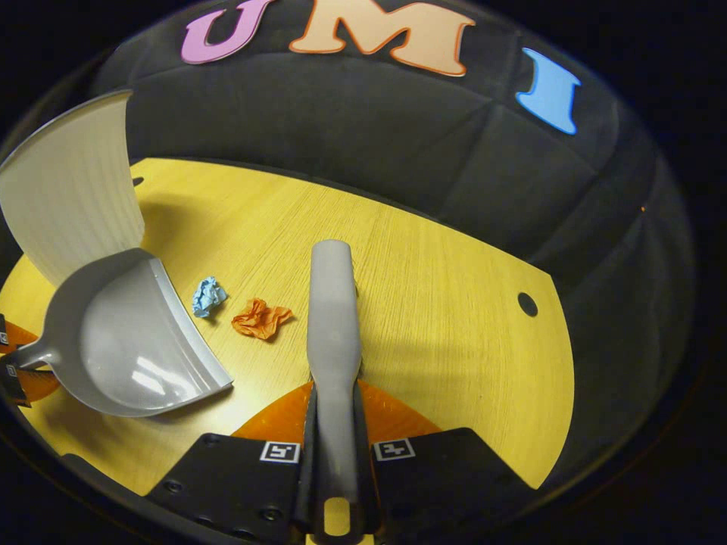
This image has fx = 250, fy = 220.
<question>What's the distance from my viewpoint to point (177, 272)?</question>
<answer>Looks like 8.9 in.</answer>
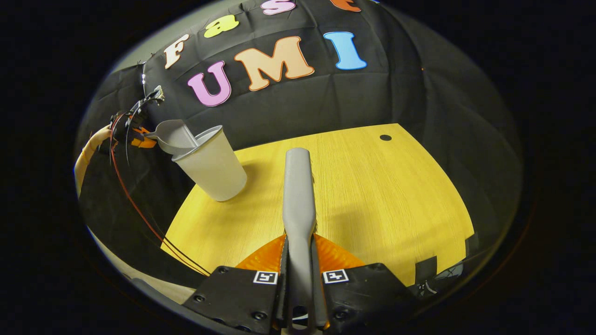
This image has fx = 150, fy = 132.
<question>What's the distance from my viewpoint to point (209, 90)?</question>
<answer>Looks like 27.7 in.</answer>
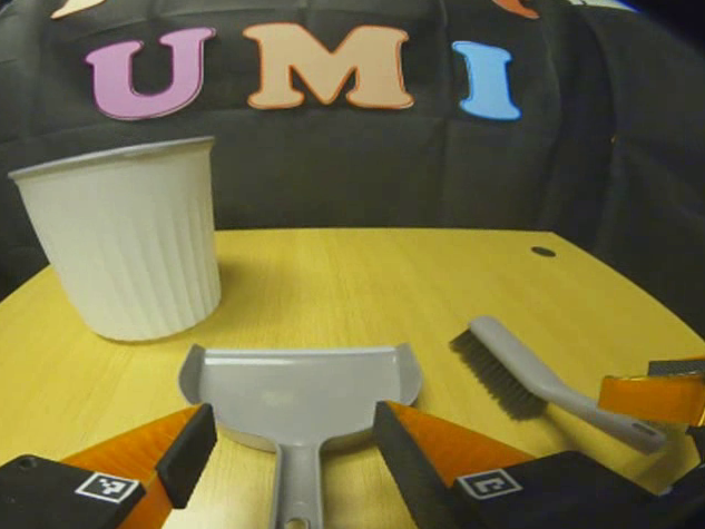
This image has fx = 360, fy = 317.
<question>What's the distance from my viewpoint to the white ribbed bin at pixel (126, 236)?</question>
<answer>Looks like 10.2 in.</answer>
